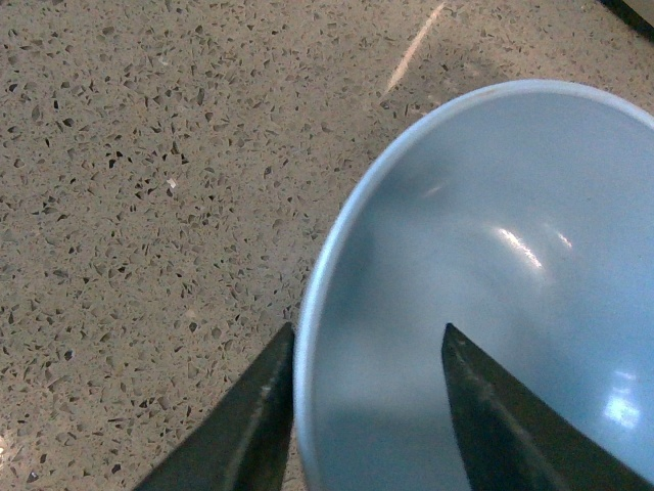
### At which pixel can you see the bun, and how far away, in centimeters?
Not in this picture

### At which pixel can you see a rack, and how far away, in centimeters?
No rack in view

### how far away is the blue bowl located at 512,257 from the camera in this shot
About 13.9 cm

### What is the direct line distance between the spot at pixel 141,428 and the spot at pixel 149,319?
About 3.0 cm

